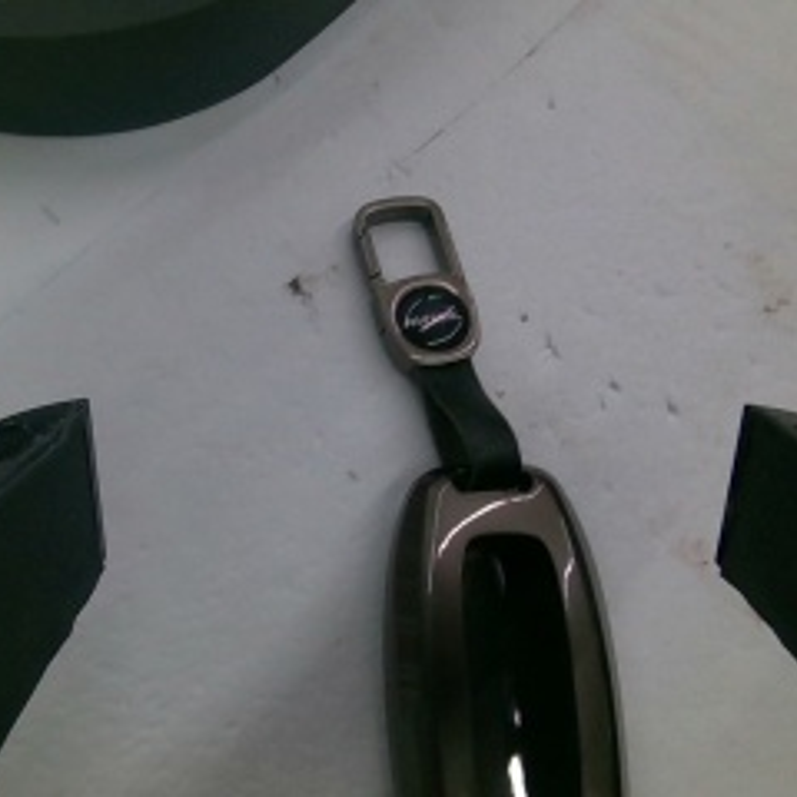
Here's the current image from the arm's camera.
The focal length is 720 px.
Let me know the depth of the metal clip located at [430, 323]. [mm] 152 millimetres
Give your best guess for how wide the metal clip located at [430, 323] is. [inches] 0.8 inches
